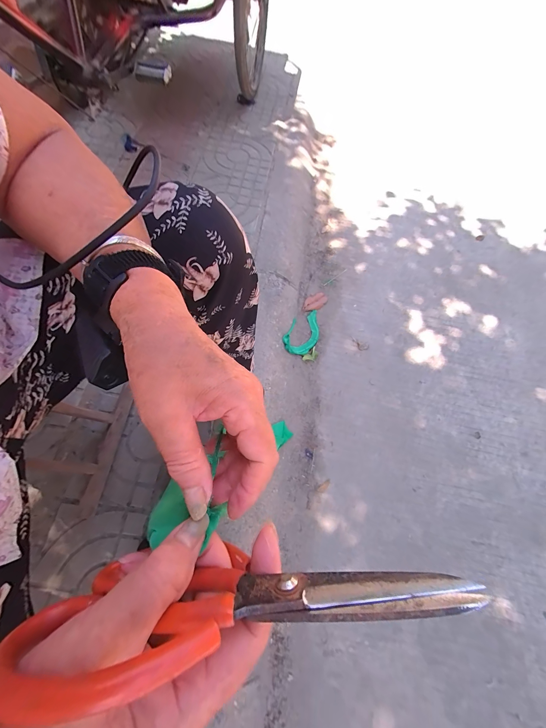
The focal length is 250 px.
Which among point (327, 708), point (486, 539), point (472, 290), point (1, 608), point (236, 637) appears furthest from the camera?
point (472, 290)

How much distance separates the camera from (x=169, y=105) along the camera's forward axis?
109.1 cm

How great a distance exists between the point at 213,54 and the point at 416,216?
1241mm

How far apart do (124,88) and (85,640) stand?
1.670m

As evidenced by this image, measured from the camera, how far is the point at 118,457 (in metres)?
0.613

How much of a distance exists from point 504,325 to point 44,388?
1.248m

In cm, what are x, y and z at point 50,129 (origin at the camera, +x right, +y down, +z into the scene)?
(-18.5, -19.5, 21.1)

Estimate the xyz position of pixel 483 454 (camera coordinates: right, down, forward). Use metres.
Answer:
(0.602, 0.258, 0.728)

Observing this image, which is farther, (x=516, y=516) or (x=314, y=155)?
(x=314, y=155)

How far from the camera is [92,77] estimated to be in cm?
70.8

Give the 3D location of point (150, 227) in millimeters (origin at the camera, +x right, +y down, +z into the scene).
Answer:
(-119, -132, 247)

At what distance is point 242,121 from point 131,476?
141.1 cm

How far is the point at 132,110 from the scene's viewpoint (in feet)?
3.566

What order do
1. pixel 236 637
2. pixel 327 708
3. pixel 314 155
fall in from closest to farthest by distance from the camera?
1. pixel 236 637
2. pixel 327 708
3. pixel 314 155

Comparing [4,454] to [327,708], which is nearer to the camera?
[4,454]

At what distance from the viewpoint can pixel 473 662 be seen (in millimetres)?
567

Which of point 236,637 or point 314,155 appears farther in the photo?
point 314,155

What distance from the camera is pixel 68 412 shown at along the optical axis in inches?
21.51

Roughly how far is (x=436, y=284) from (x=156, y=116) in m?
1.336

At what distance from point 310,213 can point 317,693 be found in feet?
4.588

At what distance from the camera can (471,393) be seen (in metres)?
0.801

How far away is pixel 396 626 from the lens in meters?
0.590

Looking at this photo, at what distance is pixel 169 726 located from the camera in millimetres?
101
